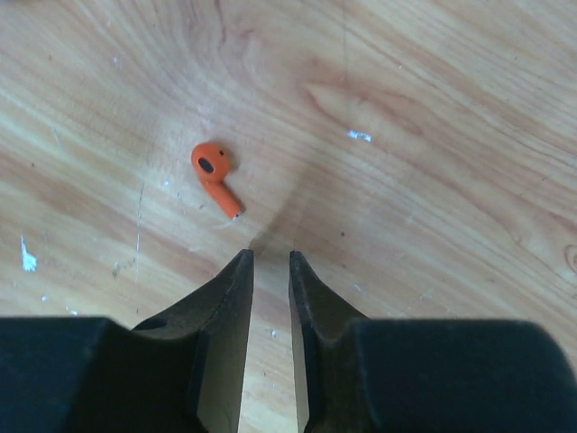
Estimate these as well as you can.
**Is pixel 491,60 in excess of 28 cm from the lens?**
No.

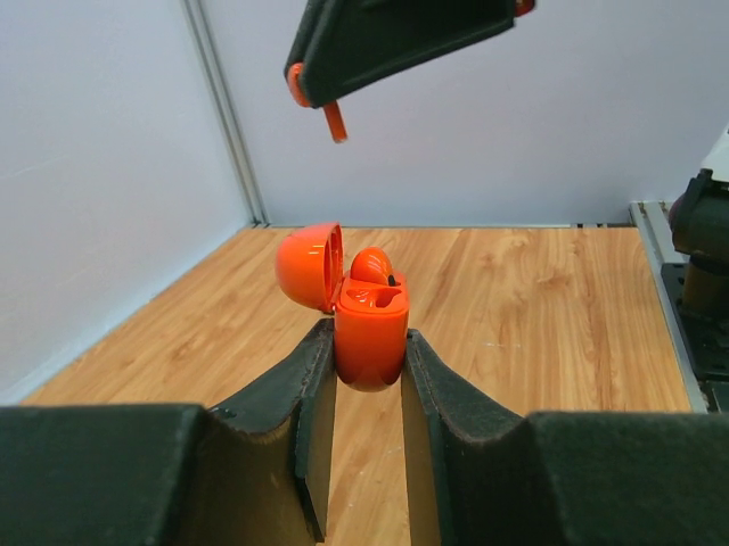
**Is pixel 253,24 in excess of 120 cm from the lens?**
No.

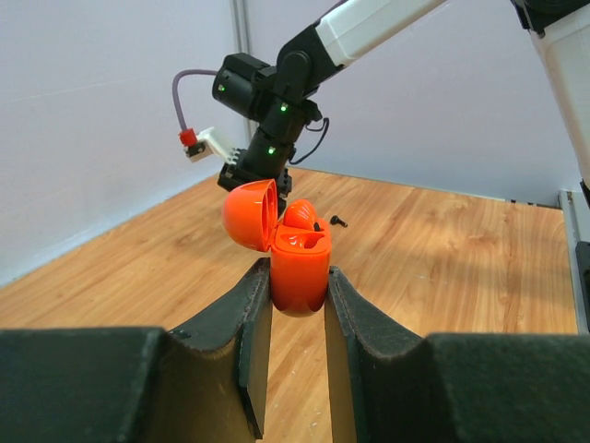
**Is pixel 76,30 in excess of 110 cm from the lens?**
No.

